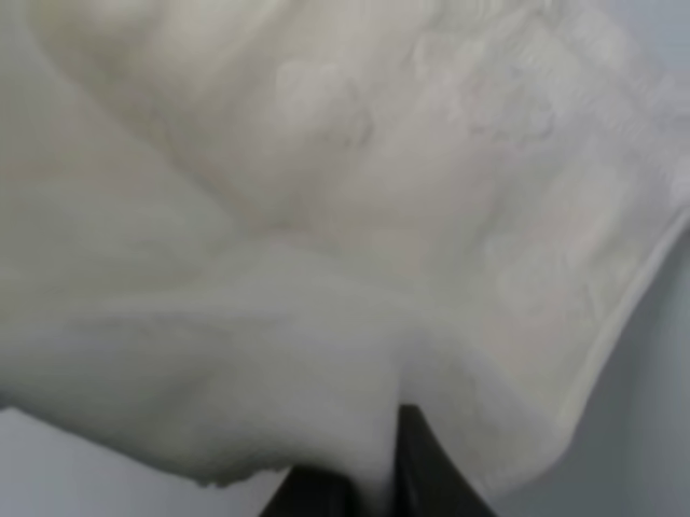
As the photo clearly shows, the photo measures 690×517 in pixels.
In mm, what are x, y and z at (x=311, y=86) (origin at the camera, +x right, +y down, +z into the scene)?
(-12, -59, 221)

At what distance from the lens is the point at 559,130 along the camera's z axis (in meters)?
0.23

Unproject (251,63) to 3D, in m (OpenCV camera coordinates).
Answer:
(-0.032, -0.067, 0.222)

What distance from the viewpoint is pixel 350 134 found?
22.1 cm

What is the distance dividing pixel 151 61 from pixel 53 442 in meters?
0.13

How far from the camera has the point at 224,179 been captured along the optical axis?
0.22 metres

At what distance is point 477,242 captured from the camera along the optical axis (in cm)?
22.2

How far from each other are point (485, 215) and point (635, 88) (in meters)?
0.07

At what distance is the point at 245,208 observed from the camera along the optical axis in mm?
218

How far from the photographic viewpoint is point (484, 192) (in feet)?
0.73

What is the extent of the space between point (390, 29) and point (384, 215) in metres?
0.07

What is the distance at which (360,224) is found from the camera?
0.720ft

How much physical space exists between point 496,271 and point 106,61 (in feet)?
0.48

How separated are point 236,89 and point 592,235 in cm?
13.0

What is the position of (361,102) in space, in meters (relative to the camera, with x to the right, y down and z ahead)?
(0.005, -0.054, 0.222)

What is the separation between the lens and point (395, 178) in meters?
0.22

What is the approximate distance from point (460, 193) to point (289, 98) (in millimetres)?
66

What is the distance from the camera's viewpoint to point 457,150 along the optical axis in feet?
0.73
